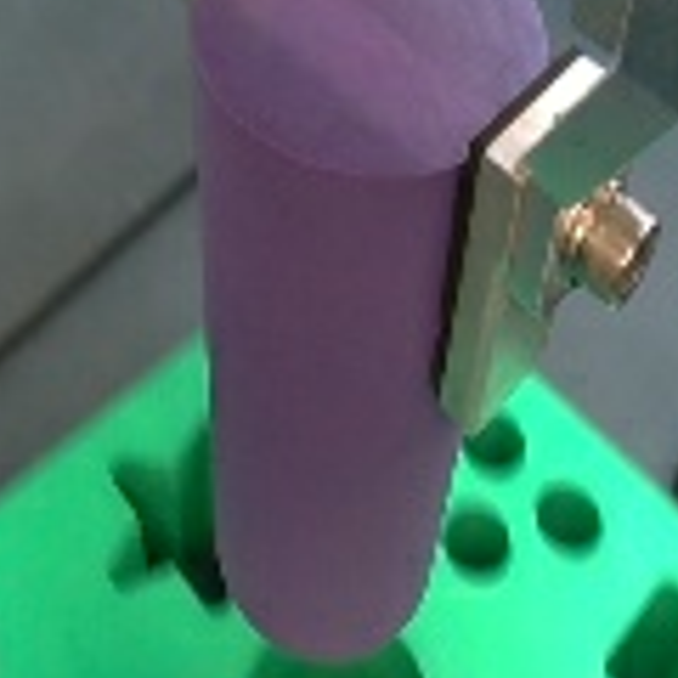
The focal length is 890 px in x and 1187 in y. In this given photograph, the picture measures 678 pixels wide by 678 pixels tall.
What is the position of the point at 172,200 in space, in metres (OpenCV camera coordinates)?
(-0.082, -0.051, 0.436)

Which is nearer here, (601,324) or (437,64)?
(437,64)

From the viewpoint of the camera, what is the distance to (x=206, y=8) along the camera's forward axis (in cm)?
12.5

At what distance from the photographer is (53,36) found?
40.1 centimetres

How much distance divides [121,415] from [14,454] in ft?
0.252

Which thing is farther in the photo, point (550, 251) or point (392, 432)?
point (392, 432)

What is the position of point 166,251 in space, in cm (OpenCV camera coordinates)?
(-8.1, -3.1, 41.6)

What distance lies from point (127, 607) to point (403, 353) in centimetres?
16.2

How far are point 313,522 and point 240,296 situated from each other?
0.119 feet

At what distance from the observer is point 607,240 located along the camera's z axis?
11.1 centimetres

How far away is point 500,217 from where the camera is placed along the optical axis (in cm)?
11.2

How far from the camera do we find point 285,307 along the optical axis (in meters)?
0.125

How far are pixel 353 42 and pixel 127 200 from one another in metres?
0.317

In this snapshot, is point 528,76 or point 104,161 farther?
point 104,161

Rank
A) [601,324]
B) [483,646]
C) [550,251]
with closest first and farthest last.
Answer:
1. [550,251]
2. [483,646]
3. [601,324]

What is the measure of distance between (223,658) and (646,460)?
0.199 m

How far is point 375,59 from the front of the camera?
0.121 meters

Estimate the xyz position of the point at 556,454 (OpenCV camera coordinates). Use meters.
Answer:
(0.074, 0.030, 0.302)

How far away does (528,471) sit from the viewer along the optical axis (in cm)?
29.8

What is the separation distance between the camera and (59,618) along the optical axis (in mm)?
258

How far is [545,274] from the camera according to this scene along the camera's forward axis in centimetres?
11.1

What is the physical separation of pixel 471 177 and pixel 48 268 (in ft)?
1.029

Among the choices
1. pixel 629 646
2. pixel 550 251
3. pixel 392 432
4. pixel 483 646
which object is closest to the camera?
pixel 550 251
